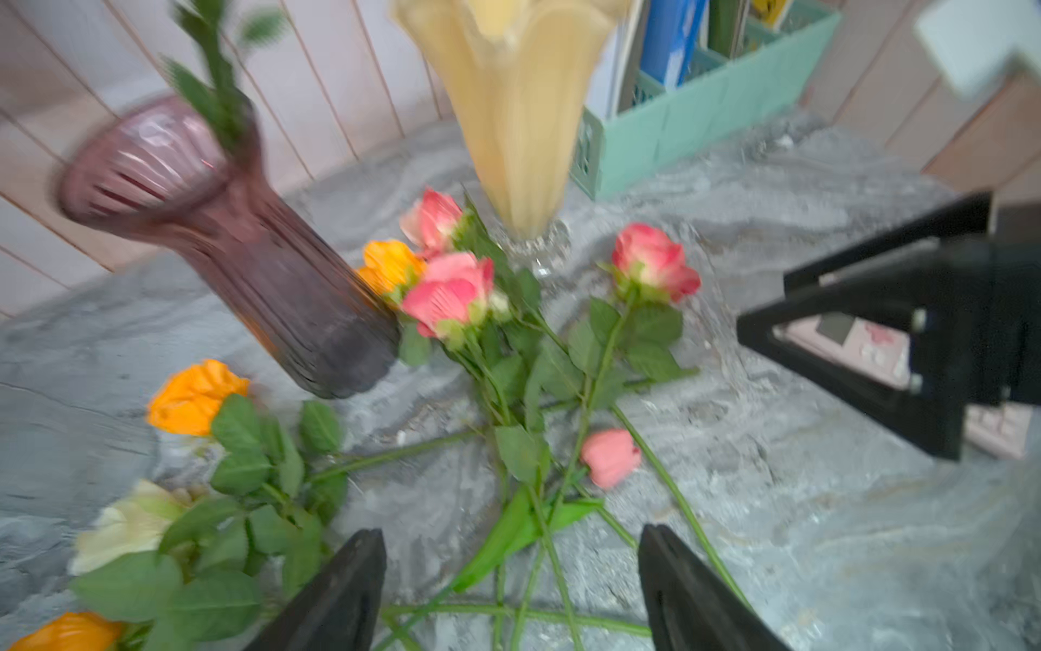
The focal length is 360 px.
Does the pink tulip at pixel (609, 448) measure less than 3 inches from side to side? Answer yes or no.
Yes
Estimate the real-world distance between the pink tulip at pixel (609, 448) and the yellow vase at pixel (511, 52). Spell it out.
Nine inches
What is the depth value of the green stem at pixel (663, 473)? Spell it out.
Eleven inches
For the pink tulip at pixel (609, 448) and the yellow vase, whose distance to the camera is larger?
The pink tulip
